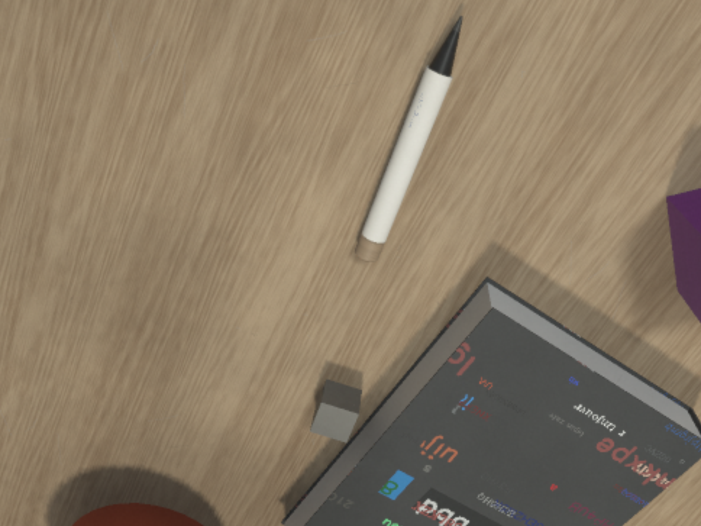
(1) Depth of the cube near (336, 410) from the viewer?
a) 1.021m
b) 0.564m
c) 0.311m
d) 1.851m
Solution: c)
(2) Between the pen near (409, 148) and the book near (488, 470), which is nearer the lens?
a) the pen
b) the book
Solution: a)
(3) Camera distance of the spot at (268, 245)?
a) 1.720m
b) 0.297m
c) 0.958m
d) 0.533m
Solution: b)
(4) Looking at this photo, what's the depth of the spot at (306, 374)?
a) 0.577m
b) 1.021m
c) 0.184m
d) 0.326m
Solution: d)
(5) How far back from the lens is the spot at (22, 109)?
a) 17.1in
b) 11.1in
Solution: b)
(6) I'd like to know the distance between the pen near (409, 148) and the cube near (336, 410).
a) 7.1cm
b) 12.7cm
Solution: b)
